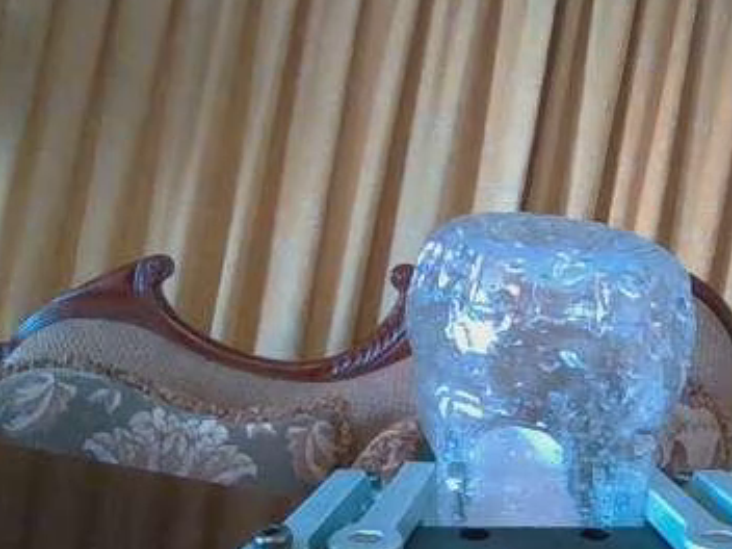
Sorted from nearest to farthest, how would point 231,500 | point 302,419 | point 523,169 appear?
point 231,500, point 302,419, point 523,169

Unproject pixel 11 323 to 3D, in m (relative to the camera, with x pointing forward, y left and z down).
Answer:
(2.520, 1.021, 0.141)

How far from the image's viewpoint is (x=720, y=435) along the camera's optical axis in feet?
4.872

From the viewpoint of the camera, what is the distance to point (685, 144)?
7.516 ft

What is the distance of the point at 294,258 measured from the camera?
238.6 cm

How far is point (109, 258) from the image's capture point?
245.7 cm

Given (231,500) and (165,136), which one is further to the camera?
(165,136)

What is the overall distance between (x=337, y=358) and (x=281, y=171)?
0.763m

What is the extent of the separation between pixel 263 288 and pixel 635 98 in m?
1.222

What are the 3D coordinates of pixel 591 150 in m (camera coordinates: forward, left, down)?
(2.301, -0.655, -0.361)

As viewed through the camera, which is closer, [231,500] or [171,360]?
[231,500]

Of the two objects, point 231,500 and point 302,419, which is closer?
point 231,500

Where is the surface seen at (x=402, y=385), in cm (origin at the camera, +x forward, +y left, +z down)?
(176.7, -8.2, 23.9)

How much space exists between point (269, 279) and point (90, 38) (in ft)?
2.849

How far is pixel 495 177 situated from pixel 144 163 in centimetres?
102.0

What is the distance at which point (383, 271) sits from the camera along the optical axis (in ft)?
7.740

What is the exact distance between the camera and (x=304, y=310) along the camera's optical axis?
2387 mm

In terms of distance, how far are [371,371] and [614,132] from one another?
1070 millimetres

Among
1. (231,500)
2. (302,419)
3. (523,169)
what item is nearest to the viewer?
(231,500)

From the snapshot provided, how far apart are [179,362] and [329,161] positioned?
0.803 m

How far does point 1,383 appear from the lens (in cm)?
166.0

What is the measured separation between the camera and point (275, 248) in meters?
2.415

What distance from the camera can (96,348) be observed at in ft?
5.960
